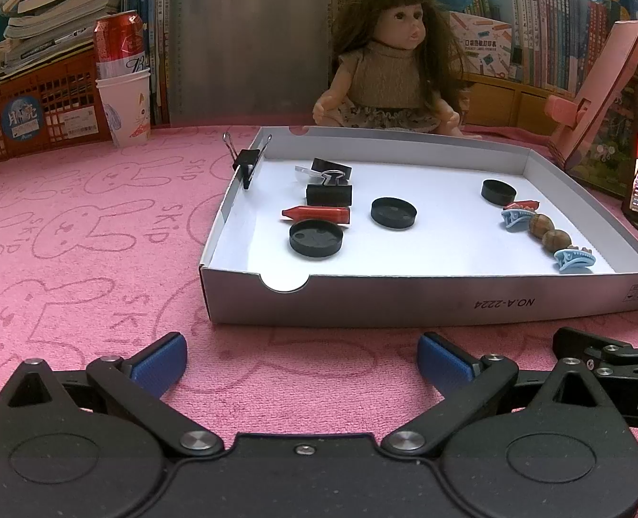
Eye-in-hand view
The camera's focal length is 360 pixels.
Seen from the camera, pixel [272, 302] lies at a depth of 15.9 centimetres.
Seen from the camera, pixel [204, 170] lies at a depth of 32.7 centimetres.
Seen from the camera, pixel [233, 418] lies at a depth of 13.1 centimetres.
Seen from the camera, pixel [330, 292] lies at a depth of 15.5 centimetres.
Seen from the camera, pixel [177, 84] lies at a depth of 43.4 centimetres.
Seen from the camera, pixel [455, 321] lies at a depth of 17.0 centimetres.
